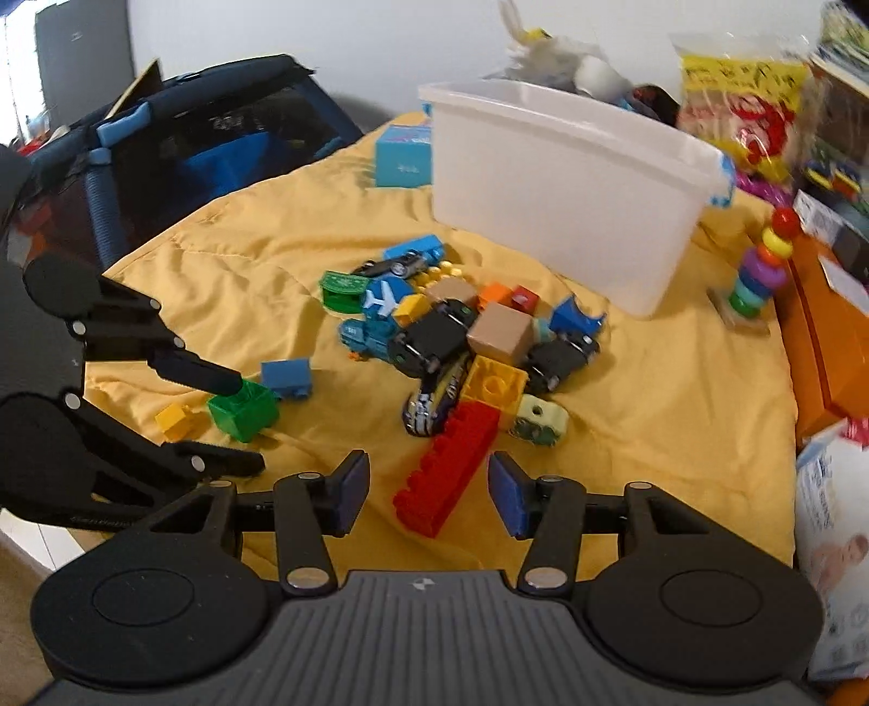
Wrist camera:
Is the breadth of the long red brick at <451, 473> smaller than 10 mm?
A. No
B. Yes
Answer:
A
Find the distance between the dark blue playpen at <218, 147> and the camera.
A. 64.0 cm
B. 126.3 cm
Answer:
A
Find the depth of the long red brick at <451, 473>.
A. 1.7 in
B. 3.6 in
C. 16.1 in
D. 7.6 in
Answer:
D
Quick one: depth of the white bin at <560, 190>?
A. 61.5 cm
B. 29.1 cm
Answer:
B
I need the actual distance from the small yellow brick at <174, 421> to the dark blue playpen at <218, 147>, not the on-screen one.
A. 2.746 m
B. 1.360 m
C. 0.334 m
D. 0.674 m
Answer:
D
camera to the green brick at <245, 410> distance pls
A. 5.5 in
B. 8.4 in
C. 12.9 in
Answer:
B
